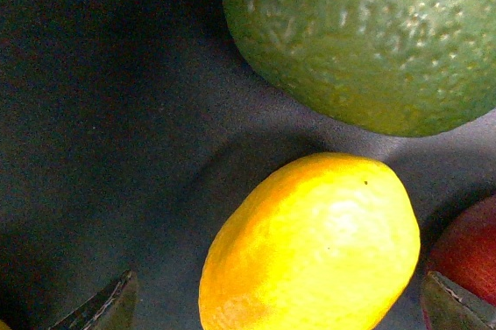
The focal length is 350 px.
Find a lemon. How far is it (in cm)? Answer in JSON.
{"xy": [310, 259], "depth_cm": 9.4}
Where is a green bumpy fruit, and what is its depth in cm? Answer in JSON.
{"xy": [380, 53], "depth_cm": 7.1}
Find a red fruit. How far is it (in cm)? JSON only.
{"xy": [485, 255], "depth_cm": 9.6}
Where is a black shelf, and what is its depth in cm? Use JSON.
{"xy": [74, 123], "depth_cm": 13.7}
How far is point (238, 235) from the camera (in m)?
0.103
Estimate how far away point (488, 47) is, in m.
0.071
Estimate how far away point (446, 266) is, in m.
0.108
